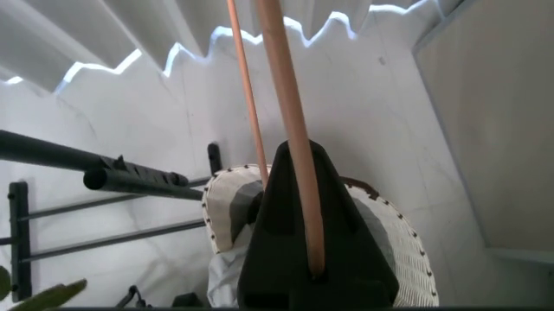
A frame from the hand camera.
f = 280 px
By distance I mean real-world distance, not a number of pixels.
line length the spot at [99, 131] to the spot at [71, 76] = 26 cm
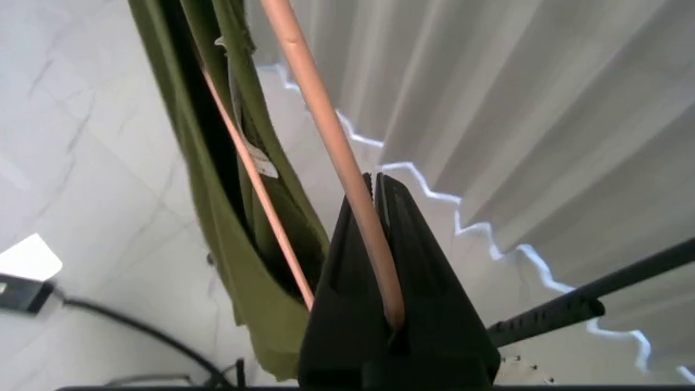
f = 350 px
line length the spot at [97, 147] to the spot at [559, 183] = 167 cm
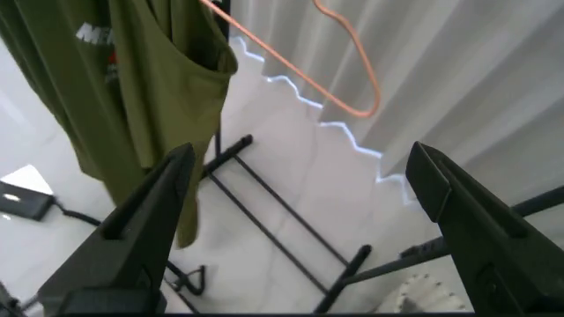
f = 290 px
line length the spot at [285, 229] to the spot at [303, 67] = 81 cm
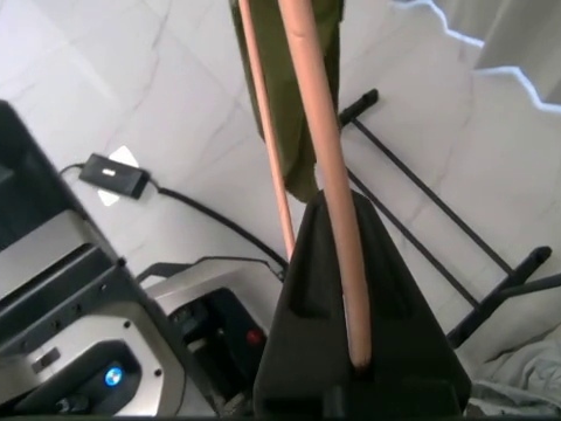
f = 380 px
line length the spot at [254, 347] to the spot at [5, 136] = 60 cm
